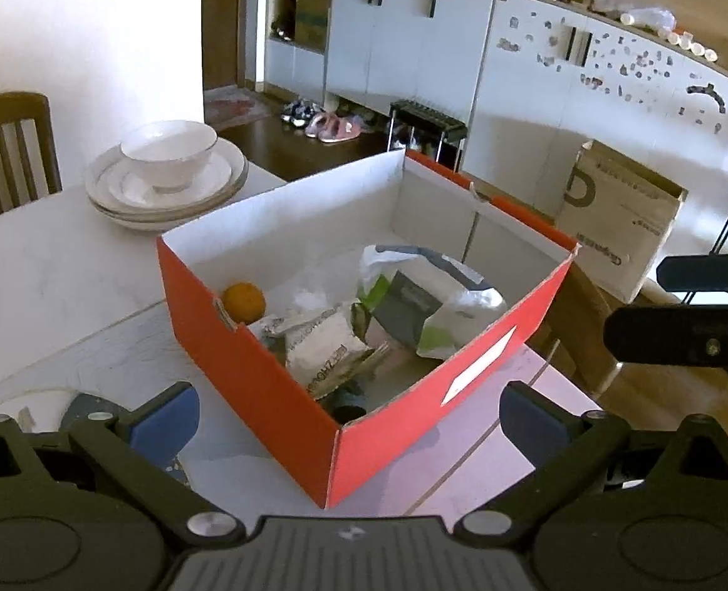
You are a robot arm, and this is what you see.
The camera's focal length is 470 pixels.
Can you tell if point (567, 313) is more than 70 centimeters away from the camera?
no

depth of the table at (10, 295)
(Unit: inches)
The camera is 15.6 inches from the table at (10, 295).

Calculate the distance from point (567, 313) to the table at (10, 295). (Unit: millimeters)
I'd say 609 millimeters.

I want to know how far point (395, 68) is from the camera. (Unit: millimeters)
It's about 2179 millimeters away.

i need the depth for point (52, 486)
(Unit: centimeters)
That's 6.0 centimeters.

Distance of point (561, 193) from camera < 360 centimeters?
yes

